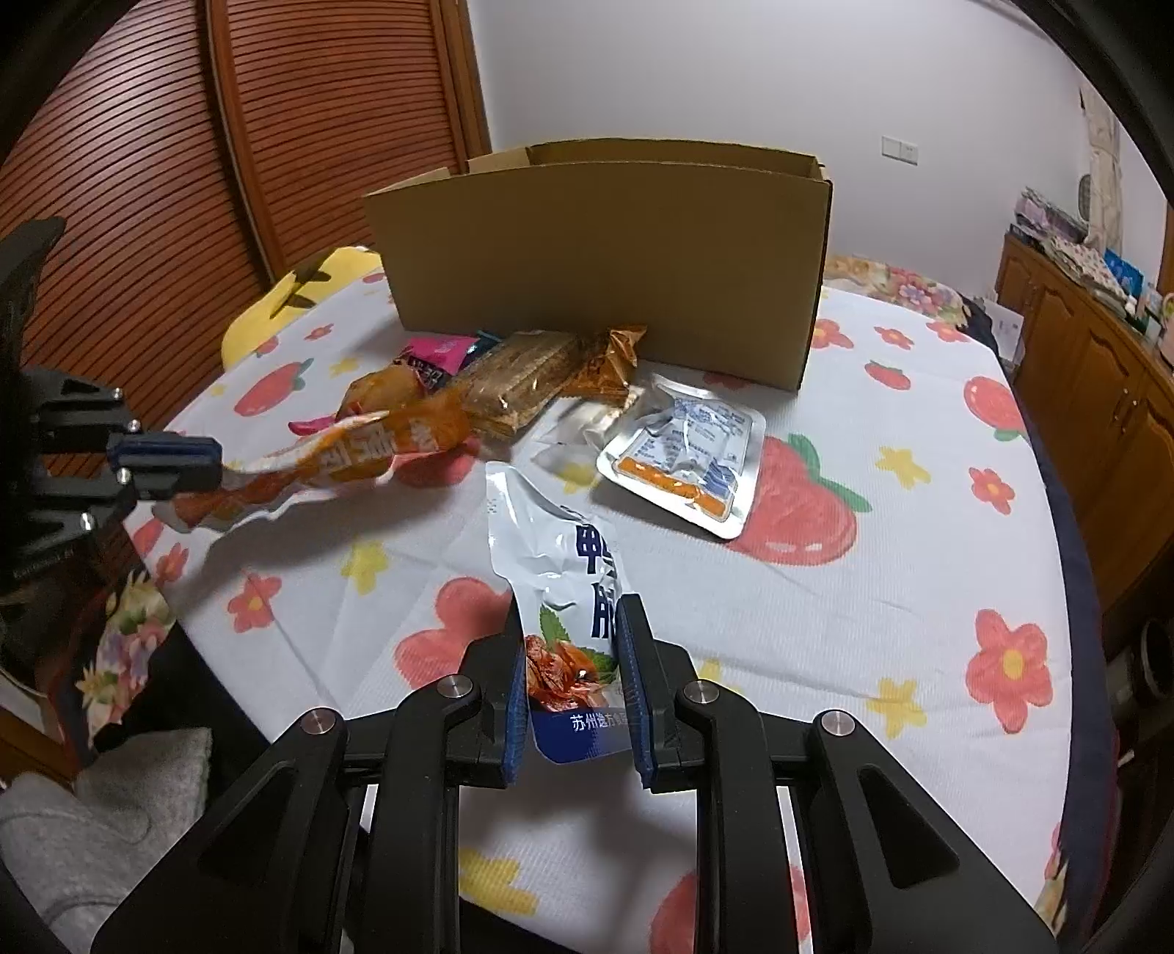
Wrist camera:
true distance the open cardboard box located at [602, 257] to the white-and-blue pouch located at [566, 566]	19 centimeters
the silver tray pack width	6 centimeters
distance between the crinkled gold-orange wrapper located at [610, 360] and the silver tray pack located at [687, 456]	7 centimeters
